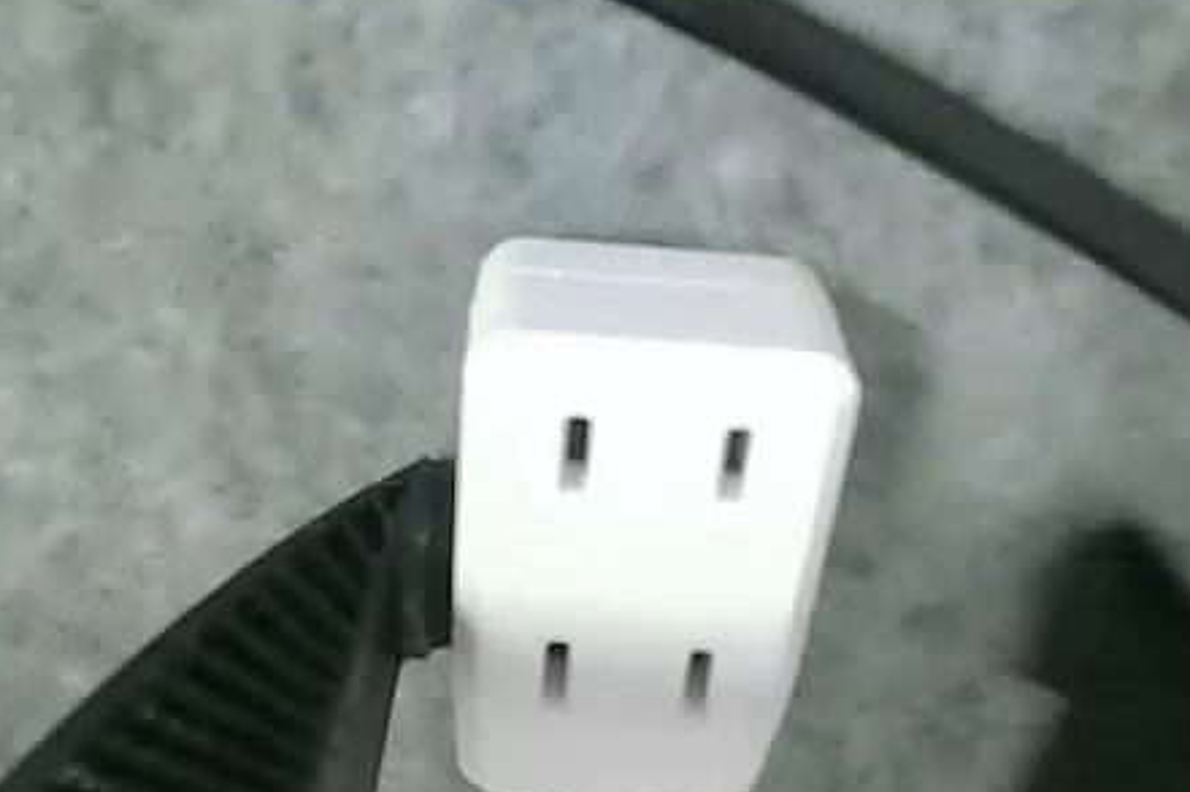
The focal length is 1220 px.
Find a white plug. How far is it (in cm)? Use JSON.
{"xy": [655, 396], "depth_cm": 10.0}
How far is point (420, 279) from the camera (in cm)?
11.1
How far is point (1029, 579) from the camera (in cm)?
11.5
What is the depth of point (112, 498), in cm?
12.8
